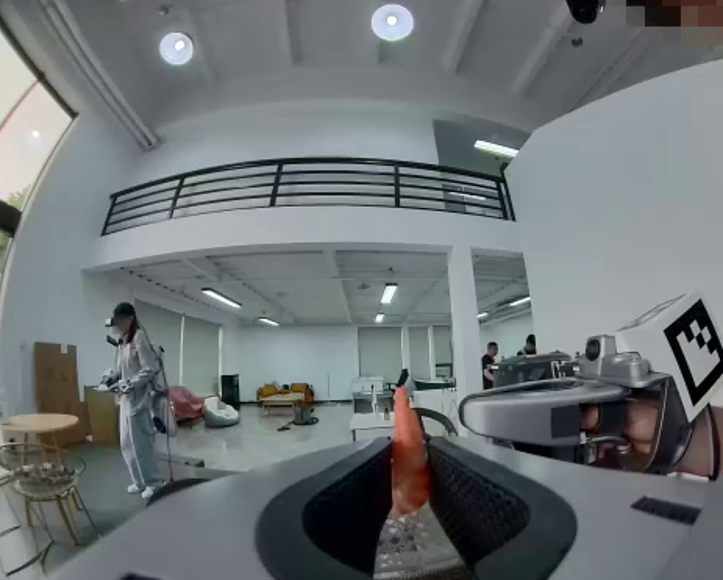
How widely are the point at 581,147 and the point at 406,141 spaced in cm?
230.3

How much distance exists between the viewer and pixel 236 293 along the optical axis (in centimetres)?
455.9

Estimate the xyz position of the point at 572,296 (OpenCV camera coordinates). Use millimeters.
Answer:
(1951, -6, 1701)

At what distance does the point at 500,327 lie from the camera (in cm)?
536.9

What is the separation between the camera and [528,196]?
2.326m

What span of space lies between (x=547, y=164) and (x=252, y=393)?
25.848 ft

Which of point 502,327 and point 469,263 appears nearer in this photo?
point 469,263

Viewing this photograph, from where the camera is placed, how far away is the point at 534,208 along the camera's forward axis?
7.318 ft

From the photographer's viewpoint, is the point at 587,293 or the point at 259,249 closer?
the point at 587,293

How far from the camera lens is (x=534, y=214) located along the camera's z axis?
2.234 m

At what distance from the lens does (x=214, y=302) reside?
17.567 feet

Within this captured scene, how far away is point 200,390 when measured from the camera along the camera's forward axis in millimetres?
5075

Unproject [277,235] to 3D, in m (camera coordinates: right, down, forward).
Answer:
(-0.872, -0.570, 2.460)

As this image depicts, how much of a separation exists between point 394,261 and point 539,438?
3.387m

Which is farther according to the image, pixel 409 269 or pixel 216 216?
pixel 409 269

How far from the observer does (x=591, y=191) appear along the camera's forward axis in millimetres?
1479

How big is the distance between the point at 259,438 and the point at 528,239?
5.062m

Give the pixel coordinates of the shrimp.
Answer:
(406, 451)
